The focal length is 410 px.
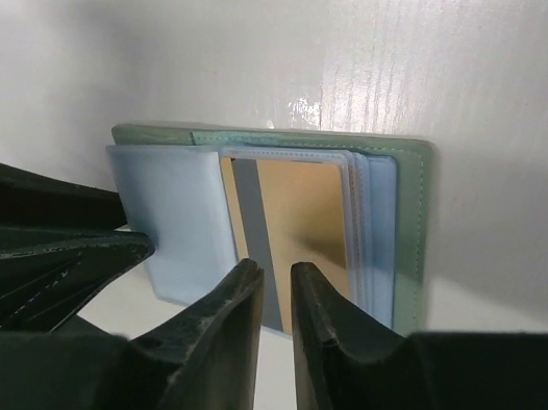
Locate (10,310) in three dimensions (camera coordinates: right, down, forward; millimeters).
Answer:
(-115, 46, 178)

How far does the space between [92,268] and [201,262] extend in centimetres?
5.2

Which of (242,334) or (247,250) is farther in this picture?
(247,250)

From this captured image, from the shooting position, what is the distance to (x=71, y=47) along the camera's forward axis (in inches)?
8.28

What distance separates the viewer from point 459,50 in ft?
0.394

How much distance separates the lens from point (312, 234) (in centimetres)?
16.7

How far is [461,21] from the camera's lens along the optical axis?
0.384 ft

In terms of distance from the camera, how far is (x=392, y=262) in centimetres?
15.5

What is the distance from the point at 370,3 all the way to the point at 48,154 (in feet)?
0.731

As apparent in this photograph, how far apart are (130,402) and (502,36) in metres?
0.127

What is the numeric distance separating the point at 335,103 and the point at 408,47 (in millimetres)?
31

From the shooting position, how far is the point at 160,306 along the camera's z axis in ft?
0.874

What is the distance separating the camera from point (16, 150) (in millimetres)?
283

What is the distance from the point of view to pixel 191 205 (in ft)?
0.644

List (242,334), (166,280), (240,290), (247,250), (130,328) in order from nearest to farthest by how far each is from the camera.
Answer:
(242,334) → (240,290) → (247,250) → (166,280) → (130,328)

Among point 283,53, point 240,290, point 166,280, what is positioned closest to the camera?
point 240,290

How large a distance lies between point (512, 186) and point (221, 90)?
0.115 m

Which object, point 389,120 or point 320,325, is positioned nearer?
point 320,325

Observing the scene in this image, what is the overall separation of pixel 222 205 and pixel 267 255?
31 millimetres

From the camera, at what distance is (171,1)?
16.7cm

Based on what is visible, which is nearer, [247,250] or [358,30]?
[358,30]

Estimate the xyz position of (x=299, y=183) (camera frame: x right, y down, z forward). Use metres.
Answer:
(0.010, -0.008, 0.161)

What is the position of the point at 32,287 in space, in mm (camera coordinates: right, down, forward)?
(-107, 37, 181)
